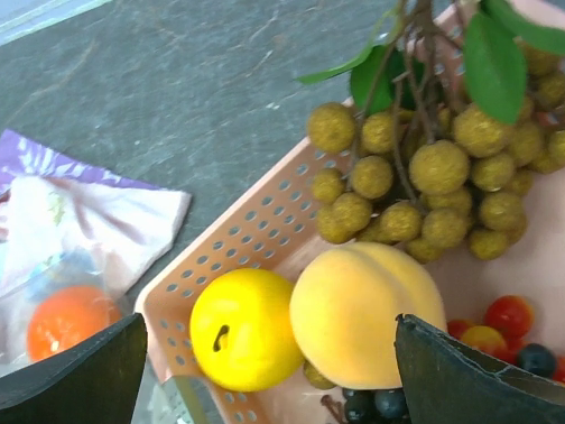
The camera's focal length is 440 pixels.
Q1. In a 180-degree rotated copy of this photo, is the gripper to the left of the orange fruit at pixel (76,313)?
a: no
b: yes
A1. b

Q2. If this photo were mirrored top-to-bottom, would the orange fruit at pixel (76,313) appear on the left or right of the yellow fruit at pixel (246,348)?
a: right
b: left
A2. b

